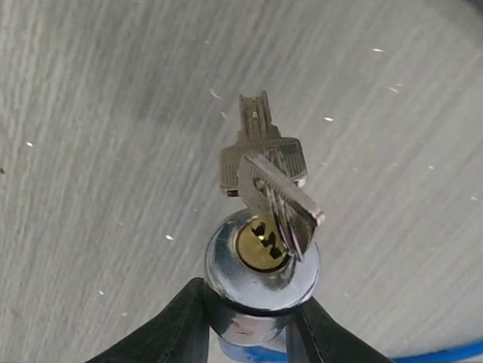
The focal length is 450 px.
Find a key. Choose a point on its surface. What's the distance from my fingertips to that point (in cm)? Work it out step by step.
Where the fingertips would meet: pixel (248, 288), depth ≈ 14.9 cm
Key: pixel (278, 200), depth ≈ 10.1 cm
Ahead = object depth - fingertip depth = 10.1 - 14.9 = -4.8 cm
Right of the fingertips ≈ 0.8 cm
Down from the fingertips ≈ -2.5 cm
Total distance = sqrt(ahead^2 + right^2 + down^2) = sqrt((-4.8)^2 + 0.8^2 + (-2.5)^2) = 5.5 cm
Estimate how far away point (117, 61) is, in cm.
15.8
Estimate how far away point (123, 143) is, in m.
0.18
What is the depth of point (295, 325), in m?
0.11
